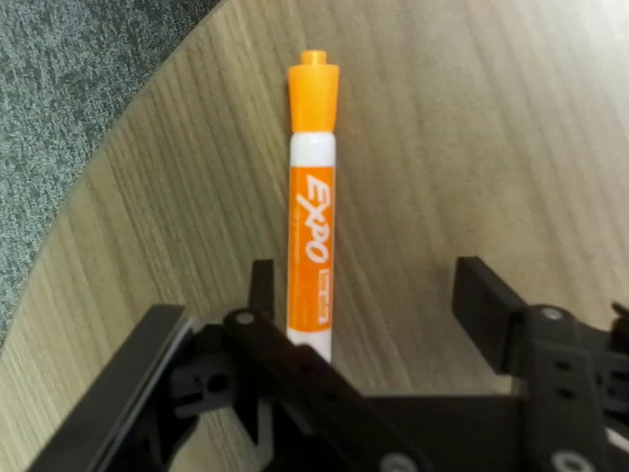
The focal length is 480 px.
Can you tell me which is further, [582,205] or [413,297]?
[413,297]

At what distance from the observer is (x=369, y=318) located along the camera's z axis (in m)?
0.195

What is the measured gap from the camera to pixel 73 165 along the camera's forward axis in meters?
1.046

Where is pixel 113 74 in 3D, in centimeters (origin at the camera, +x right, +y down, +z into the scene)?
(-41.8, -33.6, 97.9)

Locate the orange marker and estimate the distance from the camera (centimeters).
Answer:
[314,223], 18.6 centimeters

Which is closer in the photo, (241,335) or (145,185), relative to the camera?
(241,335)

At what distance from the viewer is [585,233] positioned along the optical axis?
0.169 m

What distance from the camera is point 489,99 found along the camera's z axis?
0.557 feet

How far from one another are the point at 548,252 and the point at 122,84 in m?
0.991

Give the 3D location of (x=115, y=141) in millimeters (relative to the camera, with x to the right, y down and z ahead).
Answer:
(-90, -43, 213)

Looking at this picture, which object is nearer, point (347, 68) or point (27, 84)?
point (347, 68)

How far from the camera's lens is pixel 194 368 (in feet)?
0.363

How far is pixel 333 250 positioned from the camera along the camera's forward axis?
19.1 cm

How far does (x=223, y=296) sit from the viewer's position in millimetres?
211

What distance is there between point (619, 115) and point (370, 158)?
3.17 inches

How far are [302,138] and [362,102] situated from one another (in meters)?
0.026

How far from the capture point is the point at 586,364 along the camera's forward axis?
0.100 m

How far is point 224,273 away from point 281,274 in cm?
2.7
